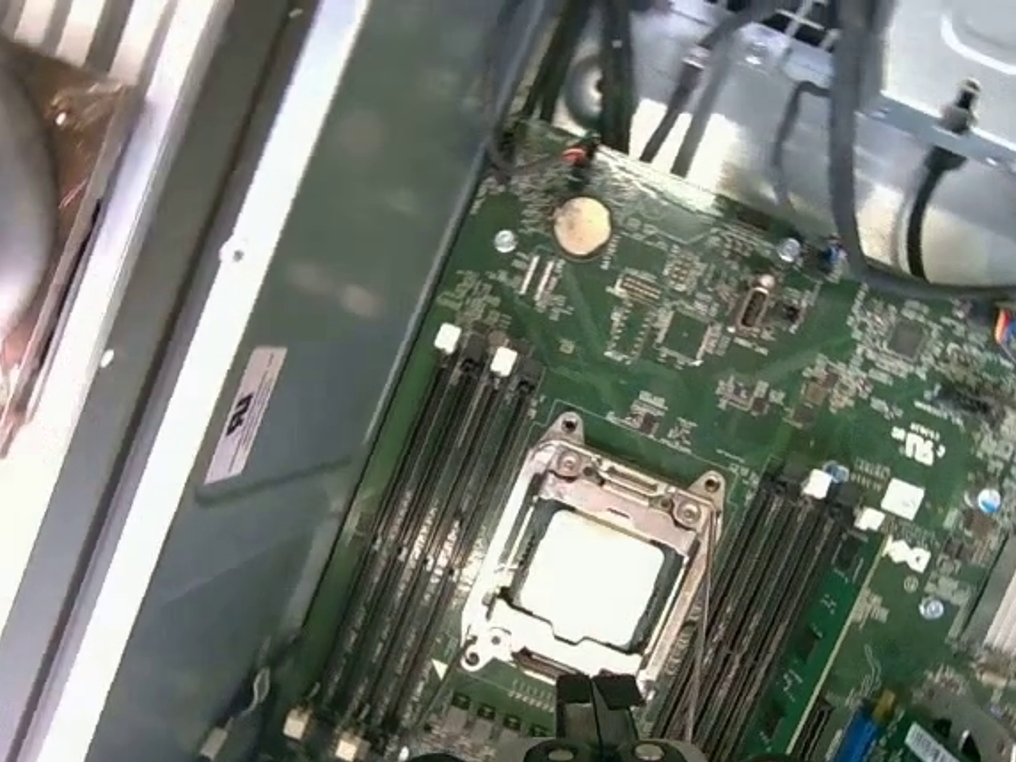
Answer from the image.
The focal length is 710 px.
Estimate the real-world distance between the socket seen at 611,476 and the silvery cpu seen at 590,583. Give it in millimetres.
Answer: ~39 millimetres
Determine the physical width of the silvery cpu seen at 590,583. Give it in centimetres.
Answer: ~4.5 centimetres
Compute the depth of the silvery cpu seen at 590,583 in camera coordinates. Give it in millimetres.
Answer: ~253 millimetres
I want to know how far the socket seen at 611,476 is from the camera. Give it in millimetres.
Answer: ~253 millimetres
